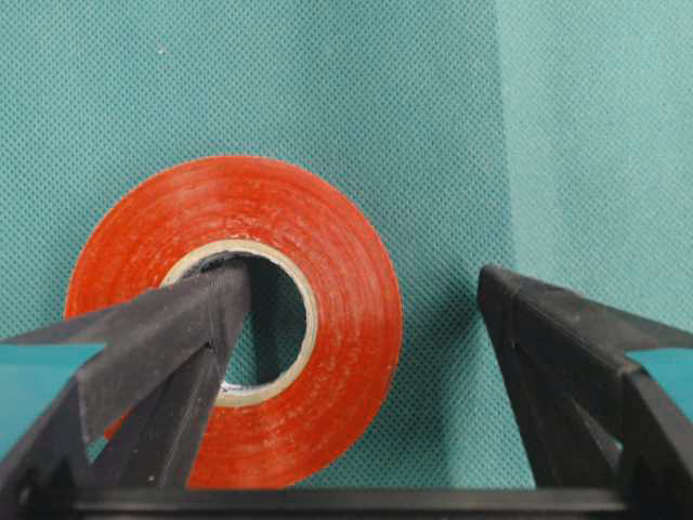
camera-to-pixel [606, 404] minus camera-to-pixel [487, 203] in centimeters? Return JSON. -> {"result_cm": -6.5}
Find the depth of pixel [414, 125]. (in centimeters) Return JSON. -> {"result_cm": 16.5}
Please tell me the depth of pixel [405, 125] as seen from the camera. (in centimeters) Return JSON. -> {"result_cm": 16.5}
